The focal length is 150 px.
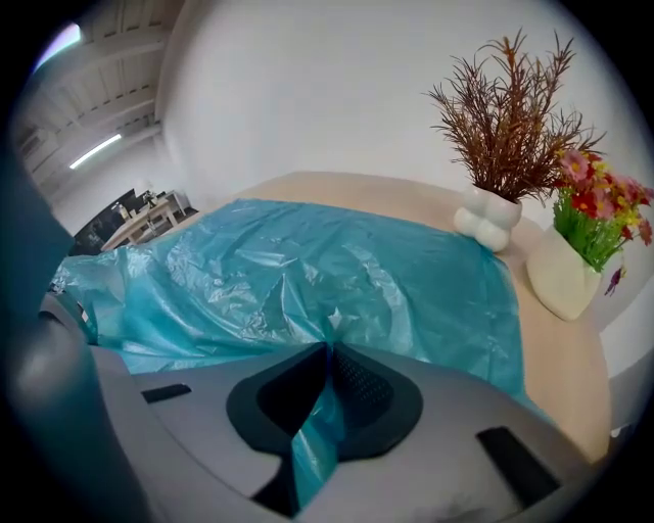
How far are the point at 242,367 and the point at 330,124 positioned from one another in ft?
2.411

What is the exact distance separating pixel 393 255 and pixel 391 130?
501 mm

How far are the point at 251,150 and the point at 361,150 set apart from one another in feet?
2.454

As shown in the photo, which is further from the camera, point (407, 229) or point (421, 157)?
point (421, 157)

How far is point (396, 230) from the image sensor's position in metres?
0.216

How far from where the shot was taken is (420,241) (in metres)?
0.192

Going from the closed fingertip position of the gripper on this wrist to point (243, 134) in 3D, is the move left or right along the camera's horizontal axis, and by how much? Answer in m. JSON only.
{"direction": "left", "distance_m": 0.539}

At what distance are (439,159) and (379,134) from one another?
0.217 metres

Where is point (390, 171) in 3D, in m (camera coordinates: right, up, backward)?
(0.224, 0.331, -0.478)

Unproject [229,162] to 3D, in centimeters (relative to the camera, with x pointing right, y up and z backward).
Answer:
(-81.3, 83.3, -100.5)

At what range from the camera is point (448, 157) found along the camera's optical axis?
1.128ft

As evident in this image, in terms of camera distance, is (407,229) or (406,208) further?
(406,208)

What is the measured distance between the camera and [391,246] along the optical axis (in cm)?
18.6

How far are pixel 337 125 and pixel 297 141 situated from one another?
0.227 m

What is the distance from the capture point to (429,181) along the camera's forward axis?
1.380 feet

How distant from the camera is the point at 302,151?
0.623 metres

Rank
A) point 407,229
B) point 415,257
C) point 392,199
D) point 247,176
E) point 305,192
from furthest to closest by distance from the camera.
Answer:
point 247,176
point 305,192
point 392,199
point 407,229
point 415,257

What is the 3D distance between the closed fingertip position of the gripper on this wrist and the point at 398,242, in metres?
0.154

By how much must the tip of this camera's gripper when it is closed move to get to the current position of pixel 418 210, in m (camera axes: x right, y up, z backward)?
(0.185, 0.157, -0.162)

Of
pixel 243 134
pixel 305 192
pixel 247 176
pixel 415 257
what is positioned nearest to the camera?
pixel 415 257

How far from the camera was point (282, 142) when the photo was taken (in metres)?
0.649

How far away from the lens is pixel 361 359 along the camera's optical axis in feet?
0.249

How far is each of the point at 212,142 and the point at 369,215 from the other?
1.671m

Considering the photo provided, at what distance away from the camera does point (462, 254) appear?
0.548 feet

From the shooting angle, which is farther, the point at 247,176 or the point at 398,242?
the point at 247,176

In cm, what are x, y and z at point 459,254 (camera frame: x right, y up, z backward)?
(17.4, 1.2, -16.7)
